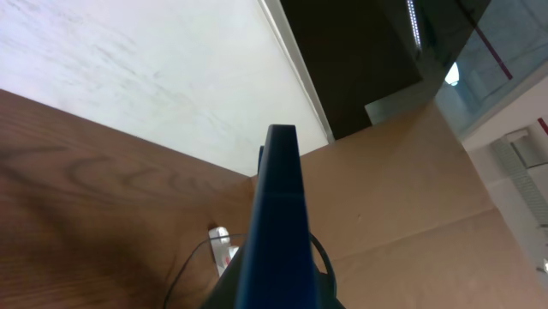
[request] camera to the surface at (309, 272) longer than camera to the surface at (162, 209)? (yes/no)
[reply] no
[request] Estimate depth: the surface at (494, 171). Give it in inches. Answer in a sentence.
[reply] It's 113.9 in away.
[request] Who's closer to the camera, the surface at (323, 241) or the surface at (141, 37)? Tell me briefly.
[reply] The surface at (141, 37).
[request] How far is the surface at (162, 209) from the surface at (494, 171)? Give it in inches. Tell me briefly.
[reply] roughly 135.0 in
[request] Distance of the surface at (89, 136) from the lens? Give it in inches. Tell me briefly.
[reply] Roughly 18.9 in.
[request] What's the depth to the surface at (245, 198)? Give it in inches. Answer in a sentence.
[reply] The surface at (245, 198) sits about 41.3 in away.
